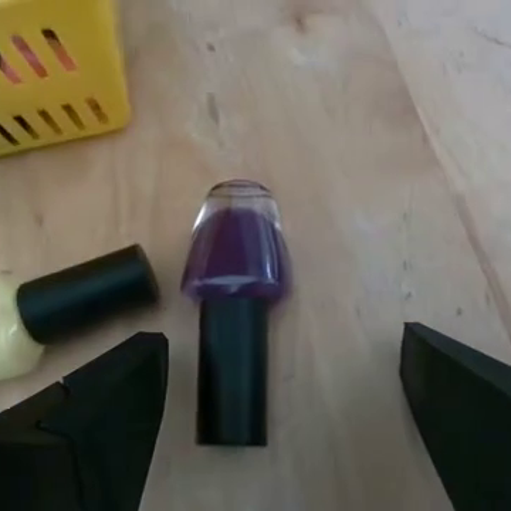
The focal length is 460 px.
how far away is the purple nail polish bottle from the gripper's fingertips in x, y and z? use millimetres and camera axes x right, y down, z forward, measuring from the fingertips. [-11, -9, -11]
